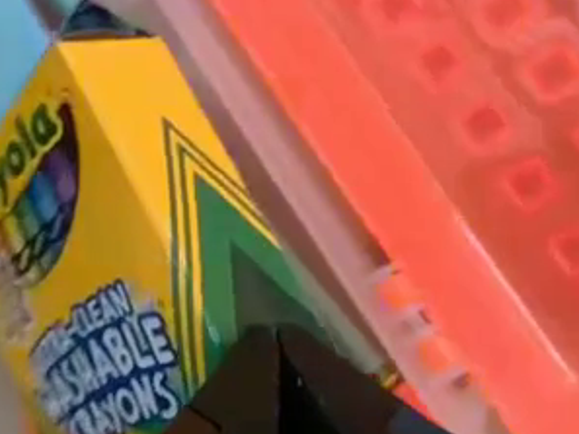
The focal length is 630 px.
The spot at (270, 217) lies at roughly 165 millimeters from the camera.
The distance from the camera to the spot at (480, 20) is 150 millimeters.
The camera sees the spot at (307, 71) at a depth of 163 millimeters.
